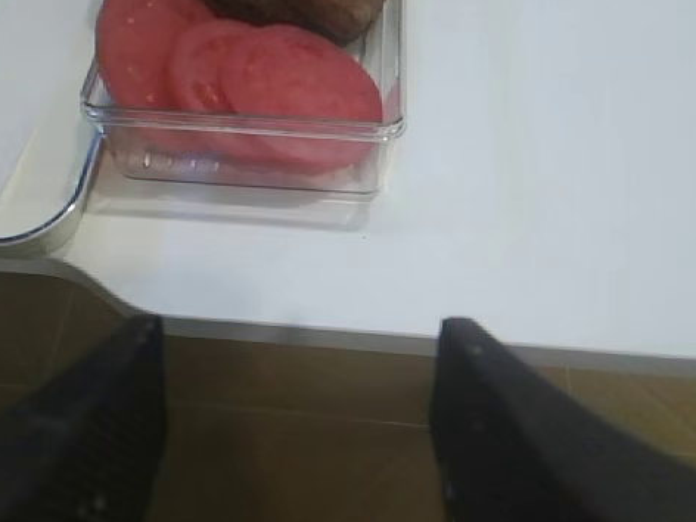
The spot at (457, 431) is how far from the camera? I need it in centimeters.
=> 10.8 centimeters
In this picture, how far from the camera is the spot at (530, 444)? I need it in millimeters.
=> 81 millimeters
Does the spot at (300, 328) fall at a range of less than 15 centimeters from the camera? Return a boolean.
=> false
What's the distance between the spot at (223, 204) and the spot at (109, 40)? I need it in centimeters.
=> 8.5 centimeters
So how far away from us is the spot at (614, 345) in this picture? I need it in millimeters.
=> 299 millimeters
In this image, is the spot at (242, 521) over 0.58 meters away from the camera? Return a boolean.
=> true
